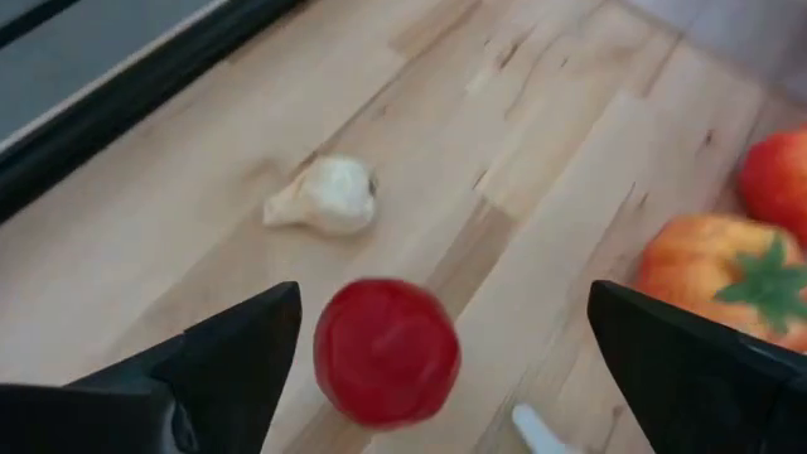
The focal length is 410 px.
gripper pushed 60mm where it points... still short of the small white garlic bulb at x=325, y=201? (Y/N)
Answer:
Y
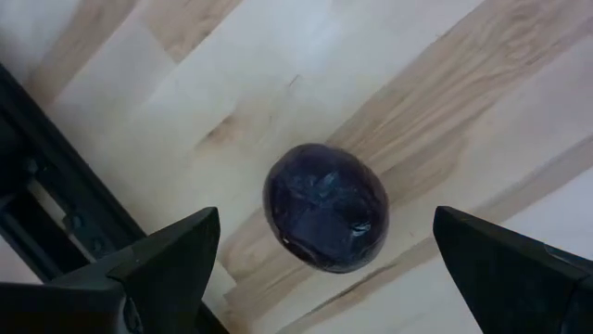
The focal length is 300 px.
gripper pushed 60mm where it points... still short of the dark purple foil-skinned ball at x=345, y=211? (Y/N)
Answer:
N
